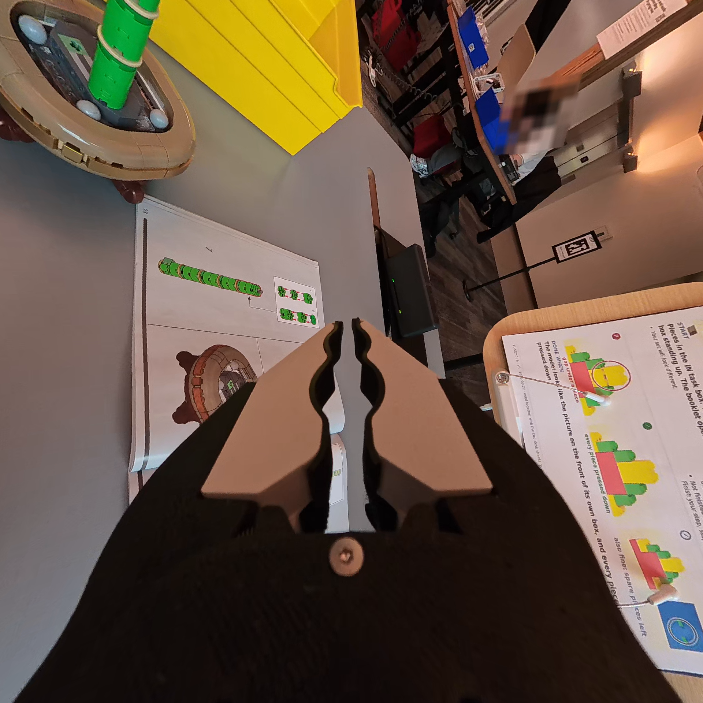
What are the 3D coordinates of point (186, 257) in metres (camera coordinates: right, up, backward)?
(-0.129, 0.074, -0.231)

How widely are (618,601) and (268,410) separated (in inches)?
13.68

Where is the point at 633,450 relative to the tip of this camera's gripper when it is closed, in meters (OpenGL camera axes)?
(0.257, -0.102, -0.113)

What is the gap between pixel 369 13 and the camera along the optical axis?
2887mm

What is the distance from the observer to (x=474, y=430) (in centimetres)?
7.9

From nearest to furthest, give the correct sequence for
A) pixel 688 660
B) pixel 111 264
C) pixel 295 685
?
pixel 295 685 < pixel 111 264 < pixel 688 660

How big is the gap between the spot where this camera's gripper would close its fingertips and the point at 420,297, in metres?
0.299

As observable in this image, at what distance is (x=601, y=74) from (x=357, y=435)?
3.779 m

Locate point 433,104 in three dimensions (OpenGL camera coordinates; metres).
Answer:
(0.963, 2.892, -3.454)

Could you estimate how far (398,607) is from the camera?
4.5 centimetres

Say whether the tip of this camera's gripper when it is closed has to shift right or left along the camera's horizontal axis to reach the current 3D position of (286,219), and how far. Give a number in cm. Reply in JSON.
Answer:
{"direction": "left", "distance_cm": 7.0}

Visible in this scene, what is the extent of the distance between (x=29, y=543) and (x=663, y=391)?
1.508 feet

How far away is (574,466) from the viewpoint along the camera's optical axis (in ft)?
0.909

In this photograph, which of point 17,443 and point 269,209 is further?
point 269,209

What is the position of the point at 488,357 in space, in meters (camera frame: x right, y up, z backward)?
(0.155, -0.007, -0.335)

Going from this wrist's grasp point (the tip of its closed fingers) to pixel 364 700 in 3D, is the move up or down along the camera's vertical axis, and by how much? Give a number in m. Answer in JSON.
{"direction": "down", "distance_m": 0.057}

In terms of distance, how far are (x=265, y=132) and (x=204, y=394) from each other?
30.3 centimetres

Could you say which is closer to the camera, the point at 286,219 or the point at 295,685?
the point at 295,685

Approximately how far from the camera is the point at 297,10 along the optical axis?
14.67 inches

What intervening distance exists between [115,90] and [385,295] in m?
0.356

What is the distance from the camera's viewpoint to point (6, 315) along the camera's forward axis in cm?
15.3

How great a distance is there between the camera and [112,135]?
162 millimetres

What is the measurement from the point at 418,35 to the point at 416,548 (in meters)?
4.355

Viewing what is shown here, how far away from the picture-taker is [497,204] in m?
2.711

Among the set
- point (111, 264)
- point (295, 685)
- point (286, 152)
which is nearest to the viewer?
point (295, 685)

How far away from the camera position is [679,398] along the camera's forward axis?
264 millimetres
